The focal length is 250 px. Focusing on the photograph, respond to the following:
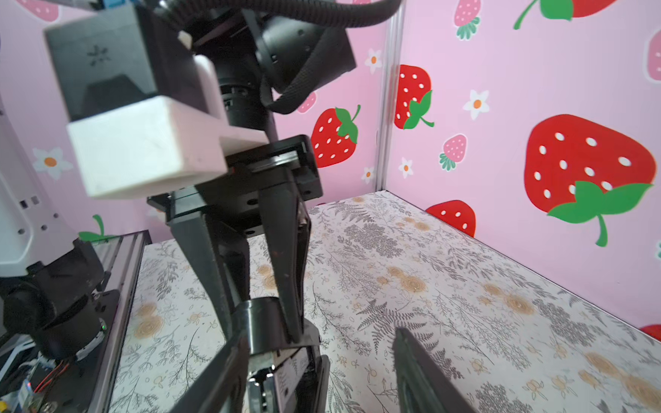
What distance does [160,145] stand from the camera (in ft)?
0.210

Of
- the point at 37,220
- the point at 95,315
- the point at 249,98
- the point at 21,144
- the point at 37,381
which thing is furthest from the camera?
the point at 21,144

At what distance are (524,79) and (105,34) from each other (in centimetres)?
66.1

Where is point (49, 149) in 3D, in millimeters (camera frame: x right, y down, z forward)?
(-569, -108, 485)

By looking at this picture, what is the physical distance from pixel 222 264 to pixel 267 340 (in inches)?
1.78

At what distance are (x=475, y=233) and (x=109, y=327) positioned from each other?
0.768m

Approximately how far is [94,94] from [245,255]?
13.2cm

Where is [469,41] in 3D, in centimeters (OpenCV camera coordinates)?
(32.0, -35.8, 58.9)

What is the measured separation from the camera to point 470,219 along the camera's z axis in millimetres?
664

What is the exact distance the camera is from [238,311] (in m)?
0.128

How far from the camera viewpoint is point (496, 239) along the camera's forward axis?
61.2 cm

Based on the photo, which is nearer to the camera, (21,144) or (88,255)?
(88,255)

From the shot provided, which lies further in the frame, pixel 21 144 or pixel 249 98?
pixel 21 144

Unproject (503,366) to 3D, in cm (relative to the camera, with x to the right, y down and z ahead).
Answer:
(23.2, 20.1, 35.4)

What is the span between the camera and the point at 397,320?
41.3 centimetres

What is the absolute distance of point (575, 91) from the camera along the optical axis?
451 millimetres

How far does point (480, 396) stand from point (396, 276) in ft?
0.693

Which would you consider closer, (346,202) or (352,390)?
(352,390)

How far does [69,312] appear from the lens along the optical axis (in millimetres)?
319

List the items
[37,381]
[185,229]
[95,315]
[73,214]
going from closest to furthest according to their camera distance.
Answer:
[185,229] < [37,381] < [95,315] < [73,214]

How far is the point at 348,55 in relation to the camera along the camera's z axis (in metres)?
0.170

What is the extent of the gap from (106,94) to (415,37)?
2.717 feet

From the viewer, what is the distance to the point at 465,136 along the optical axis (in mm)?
637
